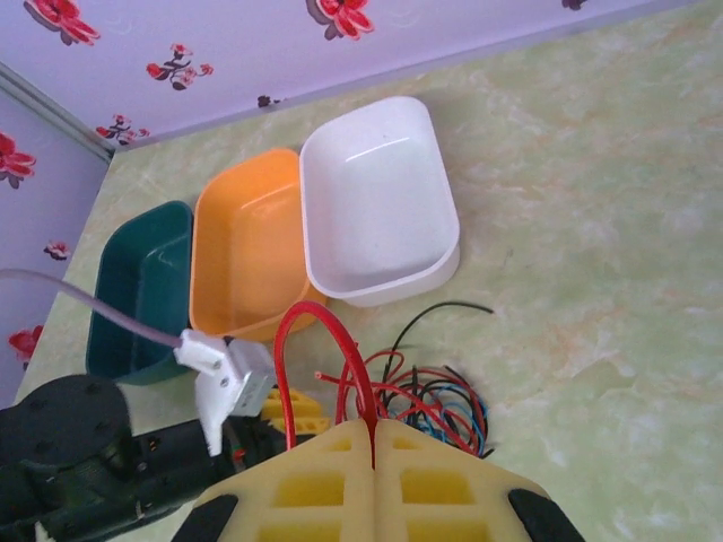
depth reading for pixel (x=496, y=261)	46 cm.
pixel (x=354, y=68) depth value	67 cm.
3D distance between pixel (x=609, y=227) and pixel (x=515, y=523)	43 cm.
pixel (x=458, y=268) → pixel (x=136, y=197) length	60 cm.
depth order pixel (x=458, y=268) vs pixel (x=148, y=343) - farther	Pixel (x=148, y=343).
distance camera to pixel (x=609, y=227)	42 cm.
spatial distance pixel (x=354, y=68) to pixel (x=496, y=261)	40 cm.
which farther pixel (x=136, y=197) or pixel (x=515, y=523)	Pixel (x=136, y=197).
